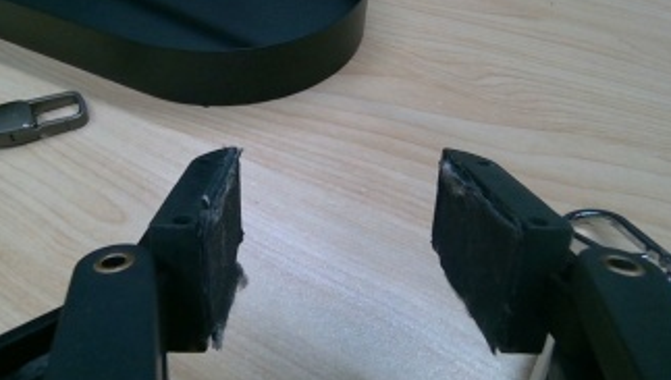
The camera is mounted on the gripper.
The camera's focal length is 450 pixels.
* **distance between the silver carabiner clip at pixel (628, 235) and the clasp at pixel (34, 115):** 23.9 centimetres
* **estimated depth of the point at (314, 289):** 15.1 centimetres
* **the silver carabiner clip at pixel (628, 235) distance to camera:** 16.8 centimetres
* **the point at (227, 46) rearward offset from the point at (113, 237):** 7.2 centimetres
